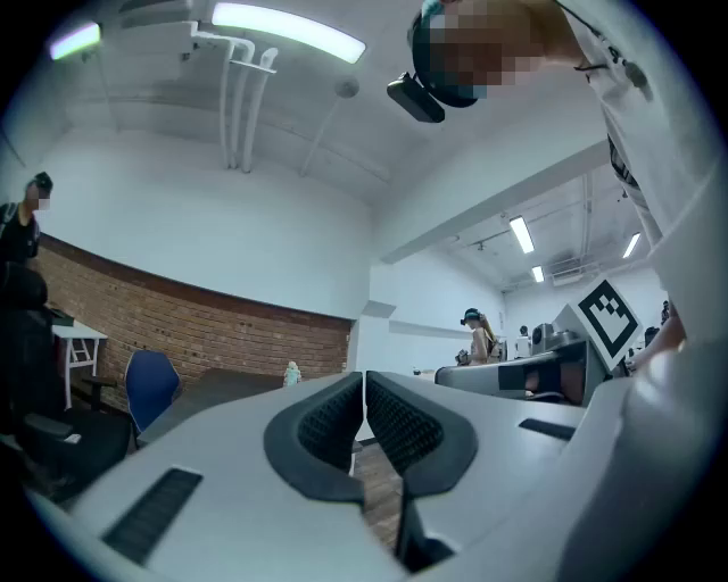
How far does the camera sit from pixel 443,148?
about 1.52m
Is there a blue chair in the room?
Yes, there is.
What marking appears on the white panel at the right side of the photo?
It bears a black-and-white square marker with a blocky pattern, resembling a fiducial tag.
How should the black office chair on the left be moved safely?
It should be held firmly by its backrest or armrests and guided slowly, keeping clear of nearby people and furniture.
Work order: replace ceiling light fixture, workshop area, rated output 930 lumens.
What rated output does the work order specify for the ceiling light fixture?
930 lumens
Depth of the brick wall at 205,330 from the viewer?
about 1.30m
